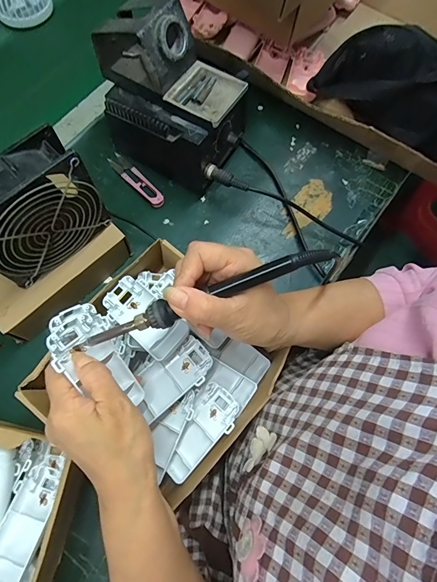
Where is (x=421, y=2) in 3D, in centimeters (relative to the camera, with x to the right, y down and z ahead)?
(32.2, -46.1, 58.5)

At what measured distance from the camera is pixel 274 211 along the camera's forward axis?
0.472 meters

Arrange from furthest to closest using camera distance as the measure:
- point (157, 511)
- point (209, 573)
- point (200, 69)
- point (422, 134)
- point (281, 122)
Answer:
point (281, 122)
point (422, 134)
point (200, 69)
point (209, 573)
point (157, 511)

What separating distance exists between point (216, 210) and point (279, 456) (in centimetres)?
31.3

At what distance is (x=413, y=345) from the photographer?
272 millimetres

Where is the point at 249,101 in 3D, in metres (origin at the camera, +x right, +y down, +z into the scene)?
(0.044, -0.278, 0.520)

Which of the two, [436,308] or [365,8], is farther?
[365,8]

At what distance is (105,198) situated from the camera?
1.498 ft

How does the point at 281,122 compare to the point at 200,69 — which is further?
the point at 281,122

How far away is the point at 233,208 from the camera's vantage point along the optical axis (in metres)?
0.470

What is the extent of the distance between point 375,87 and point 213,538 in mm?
565

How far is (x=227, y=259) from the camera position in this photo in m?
0.263

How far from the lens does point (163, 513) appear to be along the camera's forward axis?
26.5cm

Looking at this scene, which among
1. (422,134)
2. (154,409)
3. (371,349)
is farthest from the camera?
(422,134)

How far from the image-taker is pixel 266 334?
0.288 metres

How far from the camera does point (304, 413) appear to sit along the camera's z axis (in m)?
0.287

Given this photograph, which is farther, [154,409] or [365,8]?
[365,8]

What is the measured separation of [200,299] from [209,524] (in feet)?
0.975

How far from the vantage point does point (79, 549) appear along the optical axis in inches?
13.15

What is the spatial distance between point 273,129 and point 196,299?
0.377 m

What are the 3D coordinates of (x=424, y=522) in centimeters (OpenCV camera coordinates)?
(10.4, 11.8, 17.9)

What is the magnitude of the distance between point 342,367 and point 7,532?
0.337 m

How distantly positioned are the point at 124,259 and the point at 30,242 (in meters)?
0.129
